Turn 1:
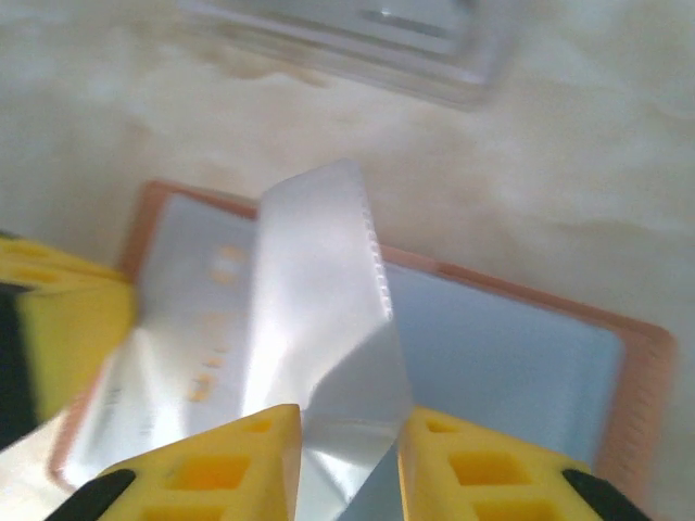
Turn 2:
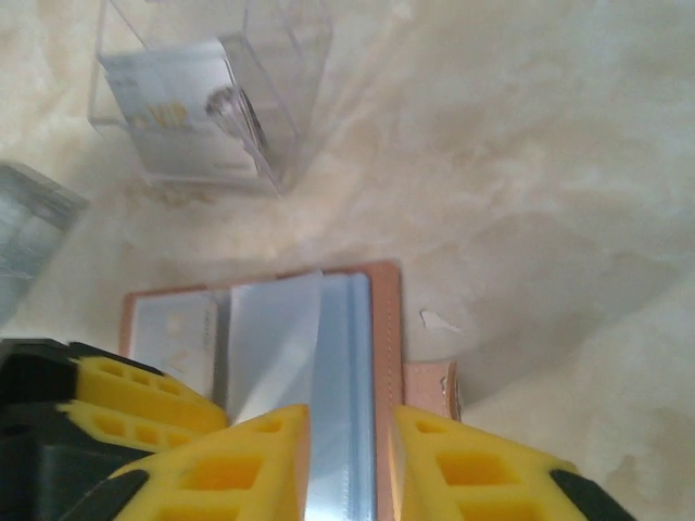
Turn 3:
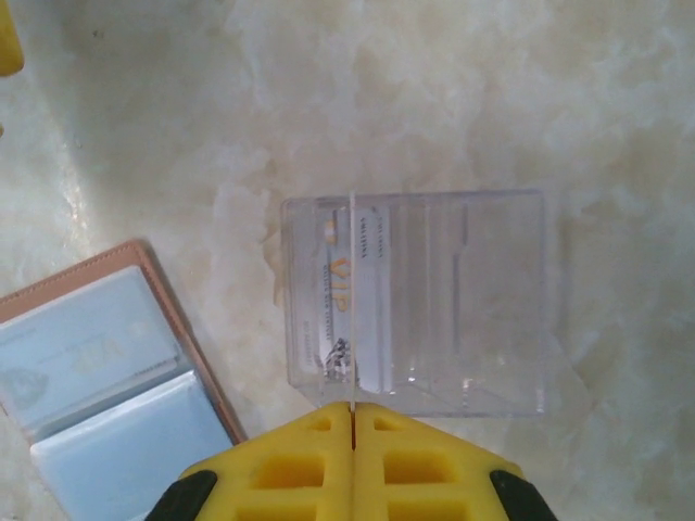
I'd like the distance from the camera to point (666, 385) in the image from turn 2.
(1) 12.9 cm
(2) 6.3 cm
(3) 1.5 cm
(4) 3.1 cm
(1)
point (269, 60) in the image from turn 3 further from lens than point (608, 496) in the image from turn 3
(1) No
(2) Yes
(1)
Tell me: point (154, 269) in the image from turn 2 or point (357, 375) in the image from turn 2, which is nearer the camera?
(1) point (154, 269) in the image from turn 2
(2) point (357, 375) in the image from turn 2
(2)
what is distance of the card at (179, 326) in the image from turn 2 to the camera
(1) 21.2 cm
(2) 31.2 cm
(1)
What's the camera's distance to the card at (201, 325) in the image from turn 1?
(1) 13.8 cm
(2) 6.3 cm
(1)
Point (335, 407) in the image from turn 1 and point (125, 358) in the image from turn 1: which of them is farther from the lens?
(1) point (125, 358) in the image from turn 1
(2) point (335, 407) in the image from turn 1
(1)
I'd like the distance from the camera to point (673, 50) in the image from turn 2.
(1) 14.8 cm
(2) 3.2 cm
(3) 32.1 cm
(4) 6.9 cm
(1)
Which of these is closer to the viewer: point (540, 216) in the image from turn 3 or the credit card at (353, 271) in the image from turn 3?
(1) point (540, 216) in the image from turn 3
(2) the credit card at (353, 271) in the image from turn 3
(2)
